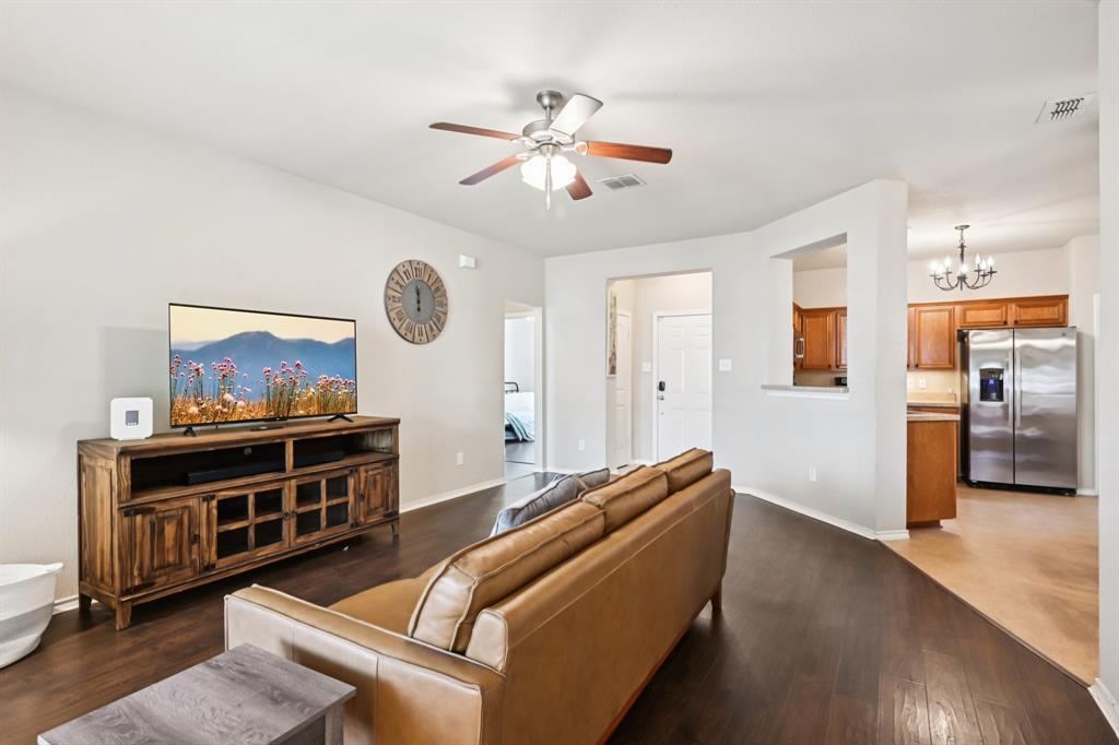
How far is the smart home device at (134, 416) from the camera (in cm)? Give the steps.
Edge pixels: (109, 418), (153, 418)
Real span ≈ 25.2 cm
Span in the image = 153 - 109 = 44 px
Focal length ≈ 530 px
Depth = focal length × real span / span in the image = 530 × 25.2 / 44 = 303.5 cm
